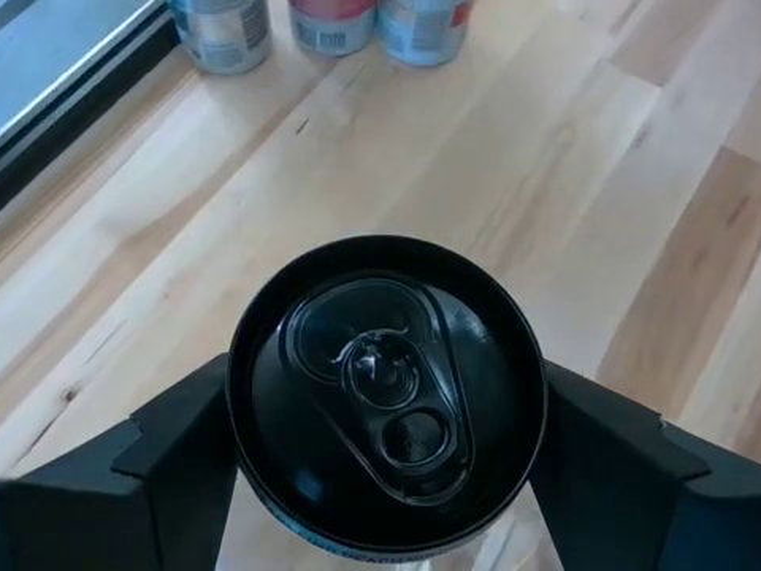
Input: How far are the fingers' ends from the soda can at column 382, row 390? Report lengths in meters. Answer in JSON.
Output: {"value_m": 0.020}
